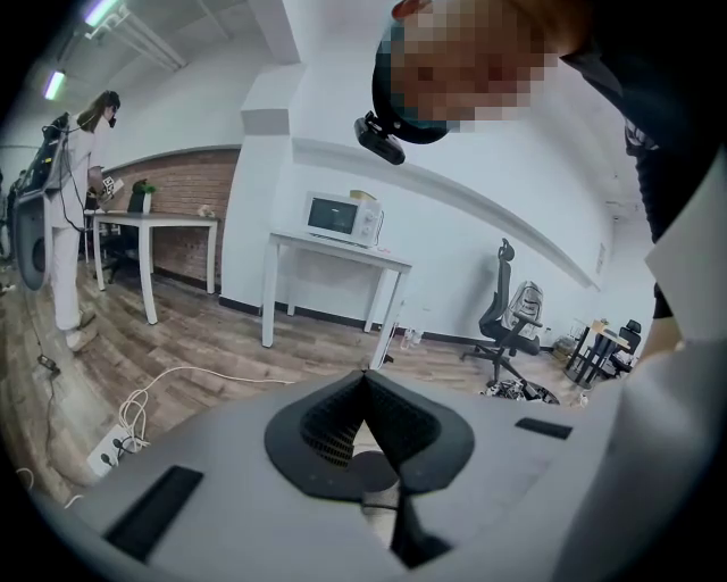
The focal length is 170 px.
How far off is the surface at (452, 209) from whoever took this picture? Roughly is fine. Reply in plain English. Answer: I'd estimate 1.4 m.
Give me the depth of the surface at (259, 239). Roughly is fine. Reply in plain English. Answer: Roughly 1.2 m from the viewpoint.
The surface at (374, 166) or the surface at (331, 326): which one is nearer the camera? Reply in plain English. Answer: Closer: the surface at (374, 166)
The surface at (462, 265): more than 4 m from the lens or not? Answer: No.
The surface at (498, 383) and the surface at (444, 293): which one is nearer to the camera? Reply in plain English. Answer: The surface at (498, 383) sits closer.
